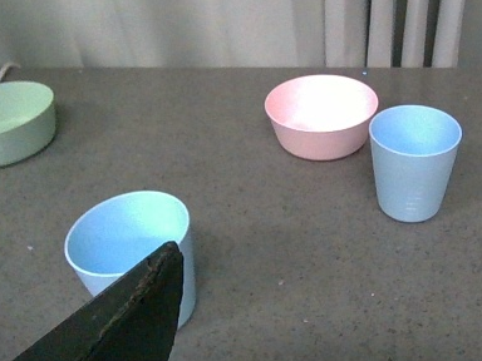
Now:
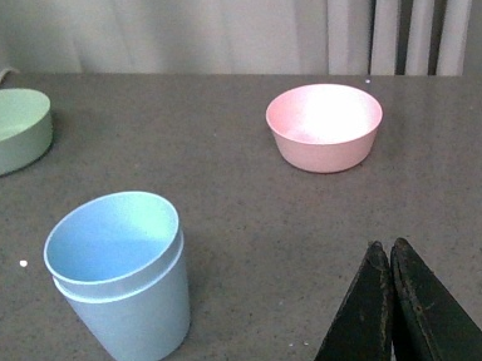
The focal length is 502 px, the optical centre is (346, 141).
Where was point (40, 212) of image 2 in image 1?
[45, 200]
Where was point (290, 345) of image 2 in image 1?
[290, 322]
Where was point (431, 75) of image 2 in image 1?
[426, 67]
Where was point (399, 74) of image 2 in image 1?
[395, 66]
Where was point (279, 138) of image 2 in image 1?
[278, 127]
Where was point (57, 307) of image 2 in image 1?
[63, 289]
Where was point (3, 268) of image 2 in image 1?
[10, 253]
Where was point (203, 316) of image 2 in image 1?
[206, 296]
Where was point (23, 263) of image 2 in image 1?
[30, 248]
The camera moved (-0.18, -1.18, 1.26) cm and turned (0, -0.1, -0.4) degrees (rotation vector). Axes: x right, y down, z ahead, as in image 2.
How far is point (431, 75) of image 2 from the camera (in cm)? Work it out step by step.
Match in image 1: (426, 67)
Lens distortion: small
With the camera's turn undone = (426, 67) rotated by (0, 0.1, 0.4) degrees = (427, 68)
Disparity in y = 68 - 75 = -7 px, too small to triangulate
Estimated depth ≈ 71.9 cm
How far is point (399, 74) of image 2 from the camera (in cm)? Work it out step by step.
Match in image 1: (395, 66)
Lens distortion: small
With the camera's turn undone = (395, 66) rotated by (0, 0.1, 0.4) degrees = (396, 66)
Disparity in y = 66 - 74 = -8 px, too small to triangulate
Estimated depth ≈ 71.7 cm
